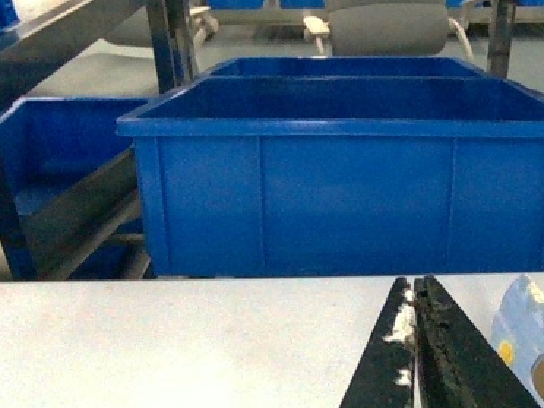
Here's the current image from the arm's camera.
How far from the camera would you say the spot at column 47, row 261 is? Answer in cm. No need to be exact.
The range from the camera to the spot at column 47, row 261 is 72 centimetres.

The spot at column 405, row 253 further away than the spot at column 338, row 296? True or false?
True.

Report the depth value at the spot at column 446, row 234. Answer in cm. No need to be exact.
The estimated depth of the spot at column 446, row 234 from the camera is 58 centimetres.

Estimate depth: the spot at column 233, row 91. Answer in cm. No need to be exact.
In camera coordinates, the spot at column 233, row 91 has a depth of 90 centimetres.

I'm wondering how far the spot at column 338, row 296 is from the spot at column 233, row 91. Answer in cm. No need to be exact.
The direct distance between the spot at column 233, row 91 and the spot at column 338, row 296 works out to 47 centimetres.

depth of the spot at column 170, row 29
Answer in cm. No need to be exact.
From the viewpoint of this photo, the spot at column 170, row 29 is 118 centimetres away.

